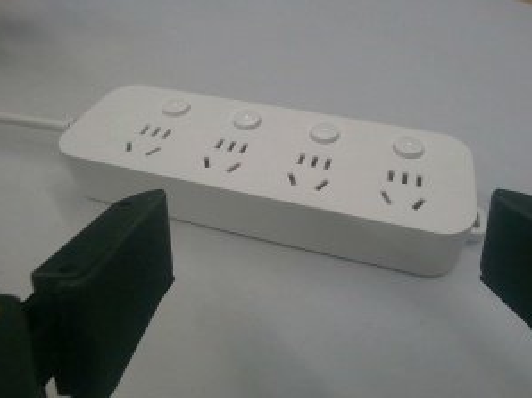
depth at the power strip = 171 mm.
